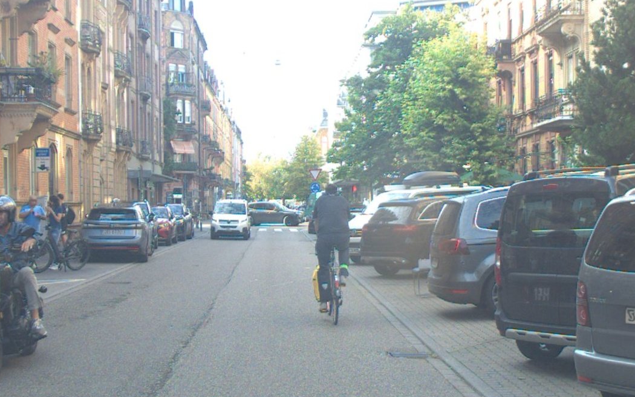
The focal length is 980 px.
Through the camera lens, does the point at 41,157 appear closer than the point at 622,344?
No

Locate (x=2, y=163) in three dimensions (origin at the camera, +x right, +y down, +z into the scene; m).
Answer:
(-9.03, -0.96, 27.76)

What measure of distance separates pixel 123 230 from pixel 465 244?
47.6 ft

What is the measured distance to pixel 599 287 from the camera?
22.2 feet

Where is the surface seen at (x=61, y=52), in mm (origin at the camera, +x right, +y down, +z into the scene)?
(-9603, -5219, 36547)

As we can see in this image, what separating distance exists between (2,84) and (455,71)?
848 inches

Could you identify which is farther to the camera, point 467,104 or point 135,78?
point 135,78

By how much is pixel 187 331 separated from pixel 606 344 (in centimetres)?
646

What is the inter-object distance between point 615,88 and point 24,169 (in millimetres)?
17778

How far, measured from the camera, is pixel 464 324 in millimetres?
12698

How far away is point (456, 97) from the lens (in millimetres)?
44009

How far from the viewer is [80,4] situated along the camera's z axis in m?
40.0

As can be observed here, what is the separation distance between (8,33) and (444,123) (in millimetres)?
20882

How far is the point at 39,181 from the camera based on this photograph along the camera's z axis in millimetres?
32879

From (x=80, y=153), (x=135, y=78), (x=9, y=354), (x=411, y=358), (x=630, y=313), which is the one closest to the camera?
(x=630, y=313)

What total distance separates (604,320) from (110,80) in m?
42.2

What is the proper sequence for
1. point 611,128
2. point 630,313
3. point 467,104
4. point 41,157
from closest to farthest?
point 630,313
point 611,128
point 41,157
point 467,104

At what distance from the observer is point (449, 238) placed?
1335 centimetres

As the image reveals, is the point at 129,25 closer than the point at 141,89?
Yes

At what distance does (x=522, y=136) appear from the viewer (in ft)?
156

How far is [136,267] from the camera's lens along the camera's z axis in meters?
24.6

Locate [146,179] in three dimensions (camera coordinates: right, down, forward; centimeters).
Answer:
(-992, -104, 5637)

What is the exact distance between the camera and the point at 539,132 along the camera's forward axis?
146 ft
